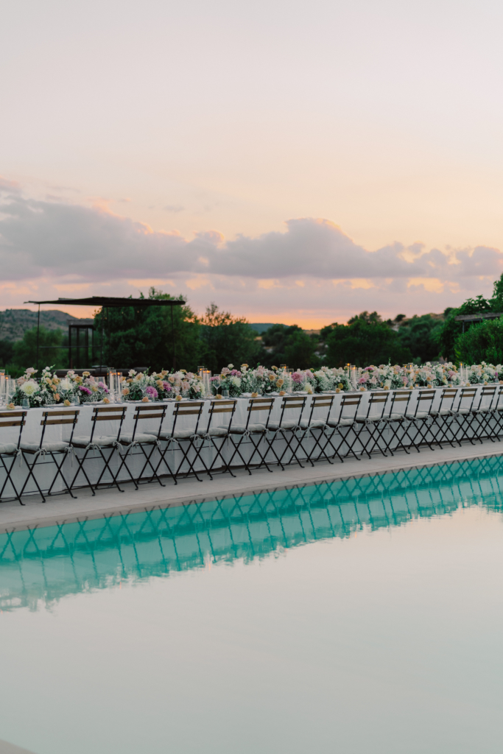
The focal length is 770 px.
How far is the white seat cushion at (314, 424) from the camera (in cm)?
1032.8
